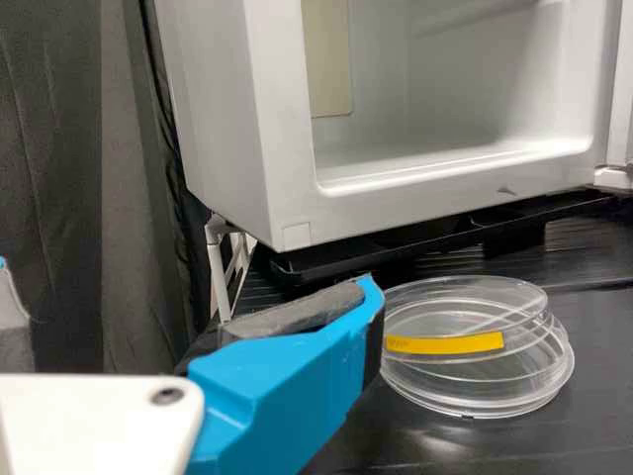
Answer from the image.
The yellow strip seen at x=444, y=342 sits 18.3 centimeters from the camera.
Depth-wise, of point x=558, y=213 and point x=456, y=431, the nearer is point x=456, y=431.
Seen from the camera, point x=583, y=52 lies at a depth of 38.6 centimeters.
